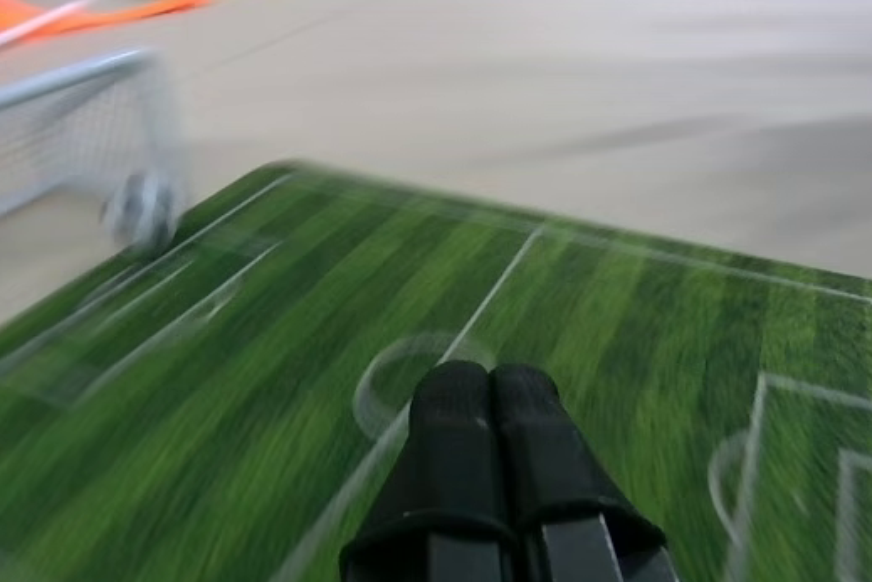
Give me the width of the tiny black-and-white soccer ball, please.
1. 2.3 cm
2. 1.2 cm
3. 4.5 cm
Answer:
1.
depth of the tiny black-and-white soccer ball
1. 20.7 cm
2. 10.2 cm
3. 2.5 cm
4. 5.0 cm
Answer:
1.
